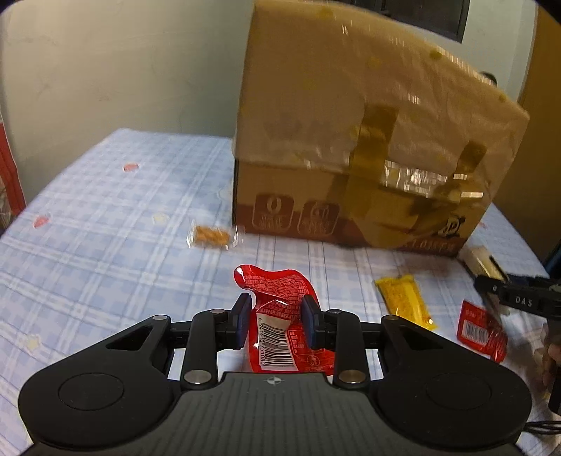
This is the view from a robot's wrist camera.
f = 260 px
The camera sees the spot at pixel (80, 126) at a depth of 71.4 centimetres.
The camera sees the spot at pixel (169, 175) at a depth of 33.9 centimetres.
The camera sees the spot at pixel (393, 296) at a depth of 22.0 centimetres.
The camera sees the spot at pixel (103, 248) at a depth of 22.3 centimetres.
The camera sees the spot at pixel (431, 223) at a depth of 24.5 centimetres.
